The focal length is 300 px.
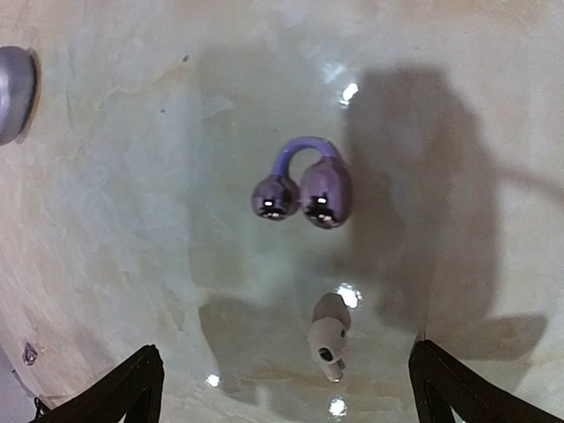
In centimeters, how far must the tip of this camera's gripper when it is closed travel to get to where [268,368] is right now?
3.3

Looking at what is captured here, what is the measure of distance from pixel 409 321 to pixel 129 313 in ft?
0.45

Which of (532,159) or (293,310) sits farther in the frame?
(293,310)

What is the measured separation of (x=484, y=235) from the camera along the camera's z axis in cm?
7.8

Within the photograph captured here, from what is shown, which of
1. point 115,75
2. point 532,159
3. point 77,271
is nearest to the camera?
point 532,159

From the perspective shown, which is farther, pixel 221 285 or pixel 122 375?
pixel 221 285

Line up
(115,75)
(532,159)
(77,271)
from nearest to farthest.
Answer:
(532,159) → (115,75) → (77,271)

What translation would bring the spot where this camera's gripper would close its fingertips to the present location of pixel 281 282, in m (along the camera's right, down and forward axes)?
(-0.002, -0.027, 0.011)

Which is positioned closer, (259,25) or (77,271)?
(259,25)

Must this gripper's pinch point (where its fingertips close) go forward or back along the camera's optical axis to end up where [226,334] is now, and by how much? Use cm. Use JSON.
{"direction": "forward", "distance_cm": 2.8}

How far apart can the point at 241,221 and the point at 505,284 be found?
93mm

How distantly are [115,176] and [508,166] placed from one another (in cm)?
14.6

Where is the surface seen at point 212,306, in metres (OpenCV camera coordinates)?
(-0.029, 0.040, 0.118)

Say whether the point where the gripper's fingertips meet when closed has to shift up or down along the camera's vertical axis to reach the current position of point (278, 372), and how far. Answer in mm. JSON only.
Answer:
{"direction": "down", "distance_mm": 18}

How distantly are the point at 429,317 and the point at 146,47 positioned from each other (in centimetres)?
14.2

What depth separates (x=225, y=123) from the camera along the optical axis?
0.308 feet

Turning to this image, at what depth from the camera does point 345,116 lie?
0.08 metres

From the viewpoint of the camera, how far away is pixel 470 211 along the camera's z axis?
7.8 centimetres

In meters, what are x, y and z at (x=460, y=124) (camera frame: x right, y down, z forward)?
(0.050, -0.024, 0.072)

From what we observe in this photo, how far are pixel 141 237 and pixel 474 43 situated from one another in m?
0.14

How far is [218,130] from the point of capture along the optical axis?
0.312 ft

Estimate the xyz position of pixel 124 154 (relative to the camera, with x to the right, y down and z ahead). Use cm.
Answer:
(-6.5, -2.3, 11.1)

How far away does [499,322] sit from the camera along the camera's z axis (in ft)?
0.27

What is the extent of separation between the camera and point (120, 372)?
0.07 m

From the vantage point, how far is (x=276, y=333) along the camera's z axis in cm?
11.2

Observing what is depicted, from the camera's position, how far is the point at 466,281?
0.273 ft

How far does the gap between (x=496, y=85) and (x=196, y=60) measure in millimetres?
95
